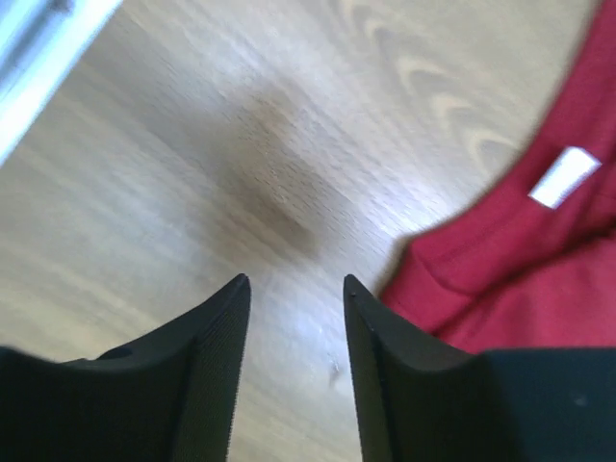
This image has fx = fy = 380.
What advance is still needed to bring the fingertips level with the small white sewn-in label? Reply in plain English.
Along the tool axis, the small white sewn-in label sits beyond the tool tip by 4.6cm.
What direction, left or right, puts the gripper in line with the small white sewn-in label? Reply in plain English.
Measured against the claw, the small white sewn-in label lies right.
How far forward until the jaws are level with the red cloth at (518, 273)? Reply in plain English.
The forward distance from the fingertips along the gripper's pointing direction to the red cloth is 2.1cm.
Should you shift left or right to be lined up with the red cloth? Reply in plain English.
Aligning the TCP with the red cloth requires a shift to the right.
